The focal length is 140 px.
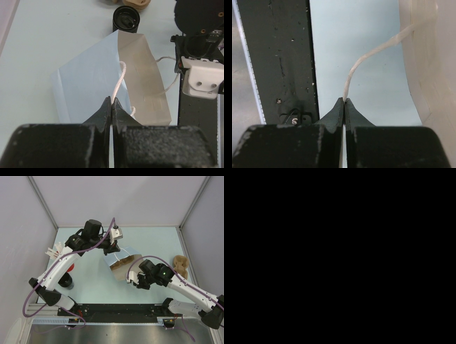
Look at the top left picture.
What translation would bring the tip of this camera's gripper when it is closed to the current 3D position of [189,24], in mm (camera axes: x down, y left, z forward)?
(-91, -97, 17)

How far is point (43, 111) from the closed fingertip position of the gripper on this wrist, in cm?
41.6

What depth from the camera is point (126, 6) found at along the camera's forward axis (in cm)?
46.4

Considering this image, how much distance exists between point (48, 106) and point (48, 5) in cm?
43.7

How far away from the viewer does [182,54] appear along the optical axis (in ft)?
0.778

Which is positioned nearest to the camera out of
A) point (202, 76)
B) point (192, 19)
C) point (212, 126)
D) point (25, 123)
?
point (192, 19)

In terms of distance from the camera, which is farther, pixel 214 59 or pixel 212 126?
pixel 212 126

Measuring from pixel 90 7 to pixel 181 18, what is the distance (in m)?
0.504

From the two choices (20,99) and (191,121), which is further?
(20,99)

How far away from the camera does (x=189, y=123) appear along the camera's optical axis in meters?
0.438

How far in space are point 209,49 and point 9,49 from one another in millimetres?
667

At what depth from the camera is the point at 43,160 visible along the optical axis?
0.030m

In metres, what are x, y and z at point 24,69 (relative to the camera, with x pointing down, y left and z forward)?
(-0.054, 0.341, 0.523)

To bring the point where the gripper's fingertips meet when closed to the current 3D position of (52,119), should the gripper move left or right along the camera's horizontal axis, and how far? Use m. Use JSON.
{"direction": "left", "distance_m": 0.207}

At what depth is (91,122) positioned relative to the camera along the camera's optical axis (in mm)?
82

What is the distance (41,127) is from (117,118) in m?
0.059

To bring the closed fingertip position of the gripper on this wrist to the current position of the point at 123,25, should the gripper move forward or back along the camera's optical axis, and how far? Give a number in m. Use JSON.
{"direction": "forward", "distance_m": 0.320}

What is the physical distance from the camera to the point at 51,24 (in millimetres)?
566

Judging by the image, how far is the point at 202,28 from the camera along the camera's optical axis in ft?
0.523

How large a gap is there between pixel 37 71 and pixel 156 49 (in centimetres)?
45.7

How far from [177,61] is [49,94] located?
17.12 inches

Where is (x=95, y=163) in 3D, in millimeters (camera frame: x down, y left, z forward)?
(26, 6, 45)

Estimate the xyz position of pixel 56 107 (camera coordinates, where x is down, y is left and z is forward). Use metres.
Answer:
(0.082, 0.200, 0.482)

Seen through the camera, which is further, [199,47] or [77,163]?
[199,47]

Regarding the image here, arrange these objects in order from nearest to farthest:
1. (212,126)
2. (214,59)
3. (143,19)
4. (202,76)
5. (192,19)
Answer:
(192,19) < (202,76) < (214,59) < (212,126) < (143,19)

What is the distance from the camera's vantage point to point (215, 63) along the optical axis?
0.207m

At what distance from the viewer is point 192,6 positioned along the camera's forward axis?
0.152 metres
